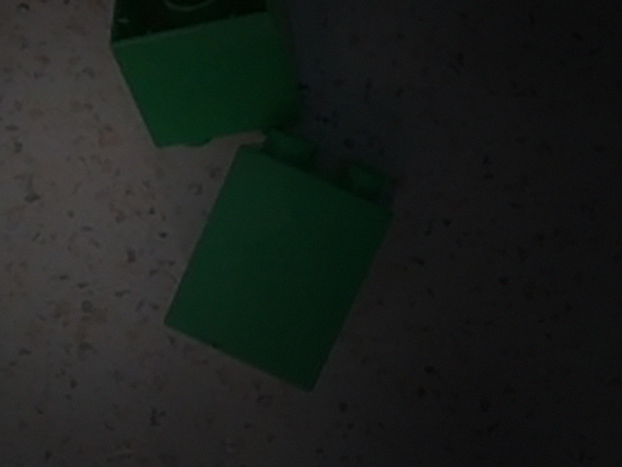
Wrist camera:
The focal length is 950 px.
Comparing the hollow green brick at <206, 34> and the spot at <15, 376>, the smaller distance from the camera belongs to the hollow green brick at <206, 34>.
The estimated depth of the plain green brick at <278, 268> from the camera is 7.0 inches.
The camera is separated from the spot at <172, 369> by 8.5 inches.
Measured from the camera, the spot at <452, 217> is 8.1 inches away.
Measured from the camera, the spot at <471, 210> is 8.1 inches away.
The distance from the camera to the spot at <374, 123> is 8.1 inches.
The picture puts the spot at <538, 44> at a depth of 7.9 inches.
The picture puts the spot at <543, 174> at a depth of 8.0 inches.
